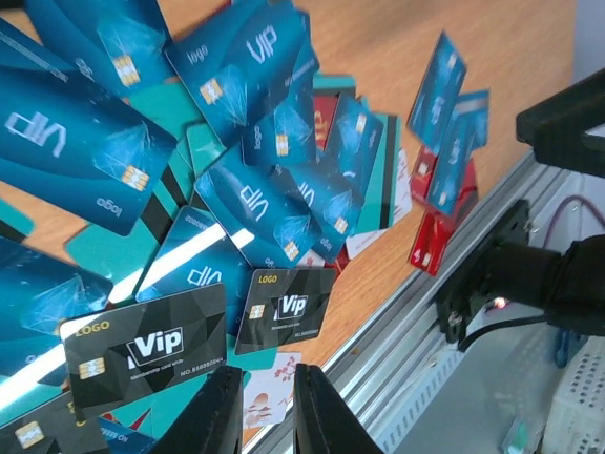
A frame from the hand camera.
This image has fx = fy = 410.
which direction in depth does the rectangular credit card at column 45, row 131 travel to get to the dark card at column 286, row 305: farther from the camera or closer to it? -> farther
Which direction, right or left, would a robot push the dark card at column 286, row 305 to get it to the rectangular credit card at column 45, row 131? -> left
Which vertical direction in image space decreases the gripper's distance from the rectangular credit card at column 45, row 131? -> up
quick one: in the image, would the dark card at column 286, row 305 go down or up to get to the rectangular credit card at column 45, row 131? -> up
